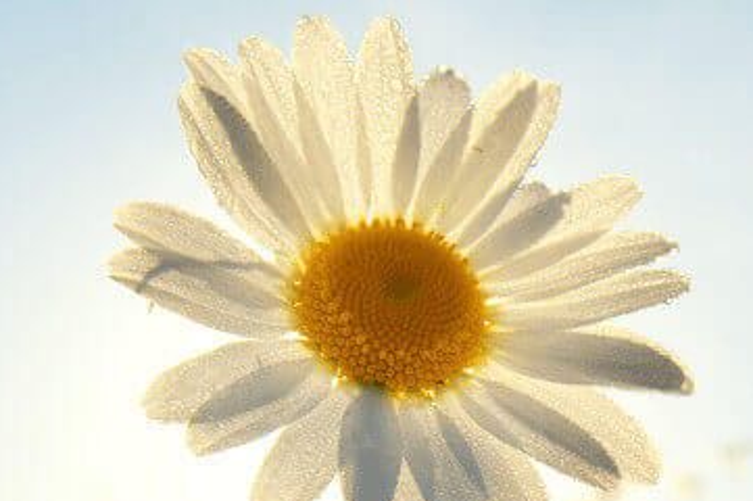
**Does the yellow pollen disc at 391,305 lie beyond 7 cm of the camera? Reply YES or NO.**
YES

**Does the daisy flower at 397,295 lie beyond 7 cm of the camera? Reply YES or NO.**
YES

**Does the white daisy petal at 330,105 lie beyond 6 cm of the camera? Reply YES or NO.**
YES

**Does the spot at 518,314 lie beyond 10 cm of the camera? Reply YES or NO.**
YES

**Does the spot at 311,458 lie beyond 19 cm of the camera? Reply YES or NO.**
NO

